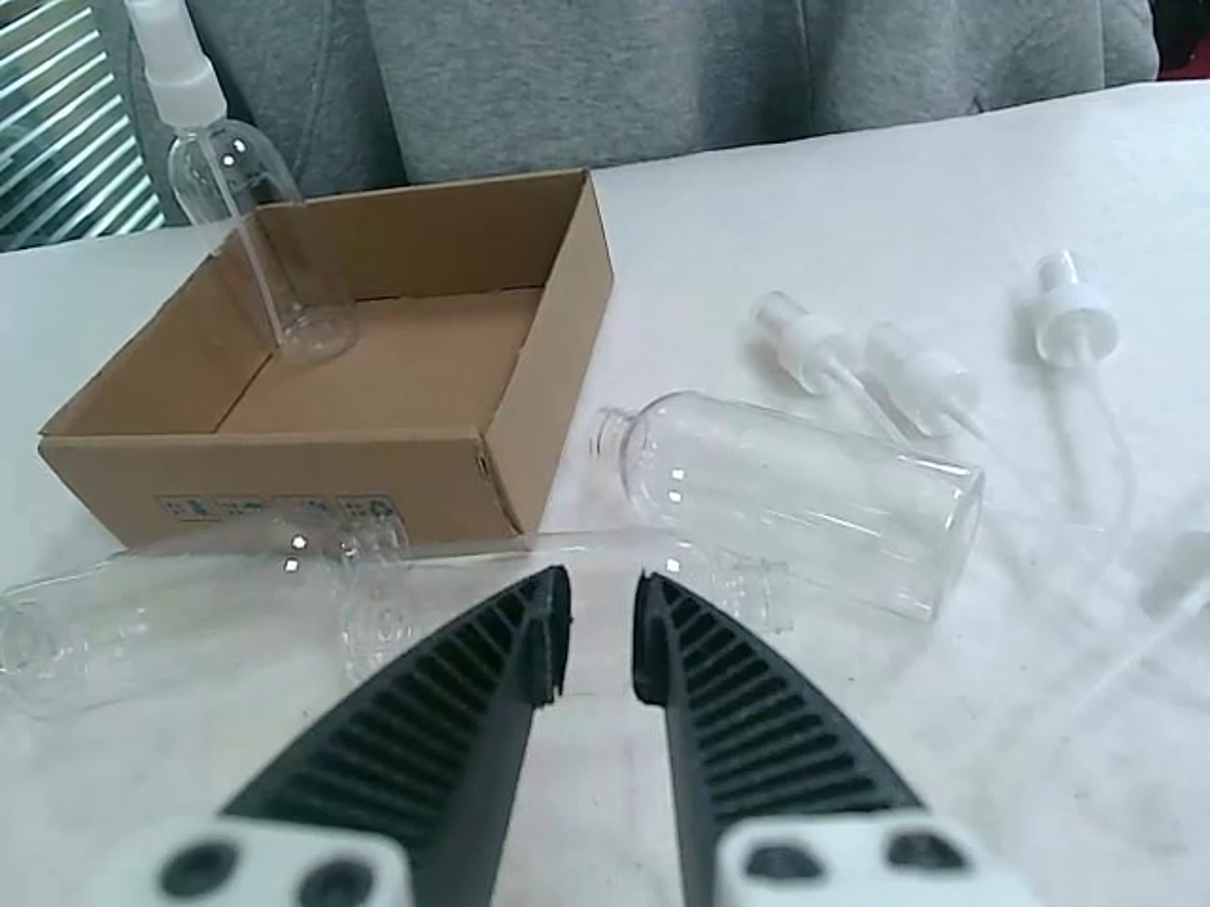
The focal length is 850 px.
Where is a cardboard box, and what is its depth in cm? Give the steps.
Pixel: (551, 361)
Opposite edges: (90, 380), (590, 353)
Span in pixels = √((590 − 90)² + (380 − 353)²) = 501 px
Real span ≈ 18.3 cm
Distance from the camera = focal length × real span ÷ span in pixels = 850 × 18.3 ÷ 501 = 31.0 cm
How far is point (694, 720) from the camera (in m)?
0.101
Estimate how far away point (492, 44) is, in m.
0.457
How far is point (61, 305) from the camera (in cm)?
47.0
